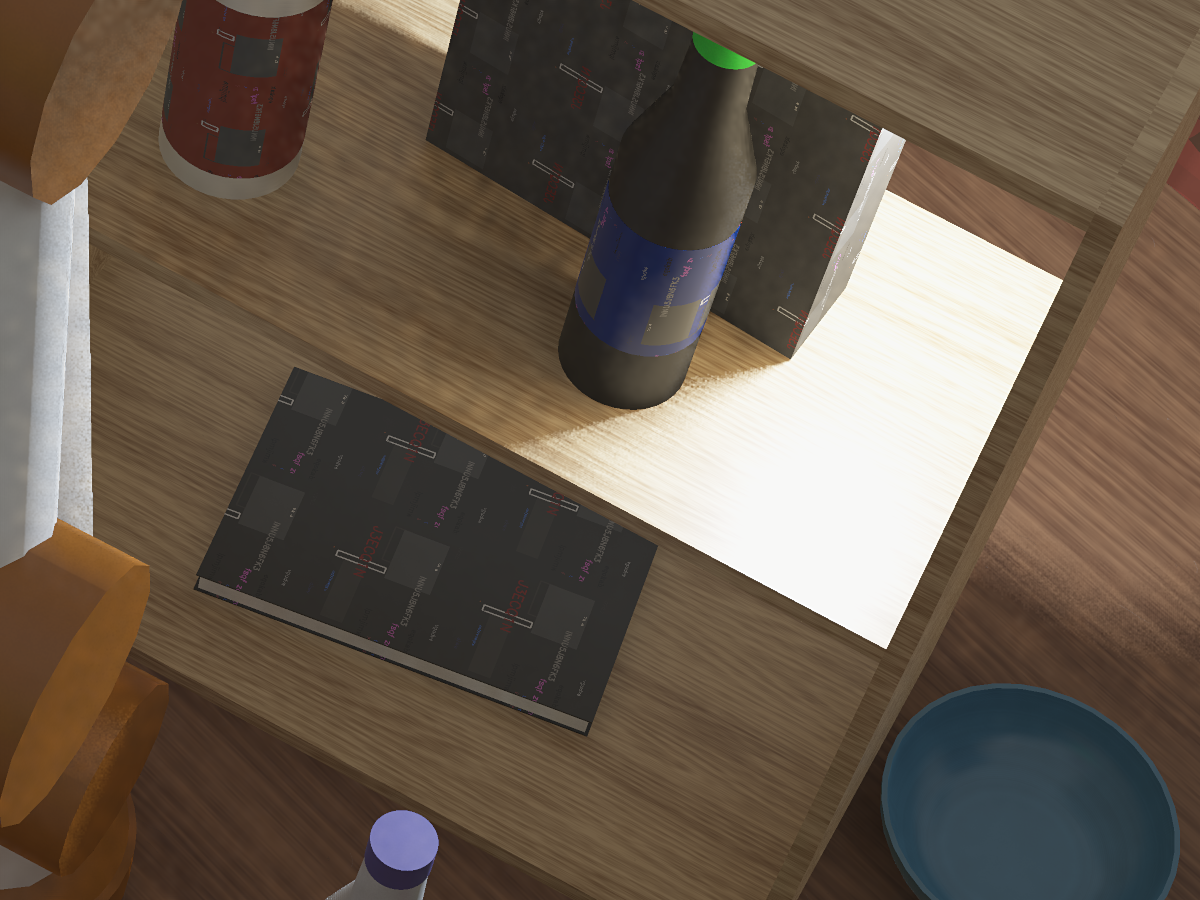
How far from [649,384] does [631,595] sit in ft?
1.07

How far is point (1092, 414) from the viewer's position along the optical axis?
211.9 cm

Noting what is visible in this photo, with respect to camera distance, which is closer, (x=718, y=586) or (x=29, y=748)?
(x=29, y=748)

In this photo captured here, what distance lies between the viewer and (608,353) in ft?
5.33

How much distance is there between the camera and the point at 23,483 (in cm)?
121.2

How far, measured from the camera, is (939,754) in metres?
1.94

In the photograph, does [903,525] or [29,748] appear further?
[903,525]

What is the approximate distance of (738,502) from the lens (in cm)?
163.6

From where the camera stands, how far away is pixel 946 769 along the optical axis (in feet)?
6.37

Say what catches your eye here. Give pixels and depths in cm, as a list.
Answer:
- bottle (663,235): 155.7 cm
- bowl (1026,802): 194.7 cm

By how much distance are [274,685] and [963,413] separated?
1.350 feet

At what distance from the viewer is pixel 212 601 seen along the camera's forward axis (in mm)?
1911

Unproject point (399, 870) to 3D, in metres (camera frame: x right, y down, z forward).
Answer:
(-0.086, 0.181, 1.586)

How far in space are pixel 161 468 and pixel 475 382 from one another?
1.172ft

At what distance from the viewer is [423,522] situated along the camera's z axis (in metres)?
1.95

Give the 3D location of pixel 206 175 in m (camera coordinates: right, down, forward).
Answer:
(-0.178, -0.125, 1.669)

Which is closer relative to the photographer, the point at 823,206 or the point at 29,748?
the point at 29,748

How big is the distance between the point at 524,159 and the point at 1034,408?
1.073 ft
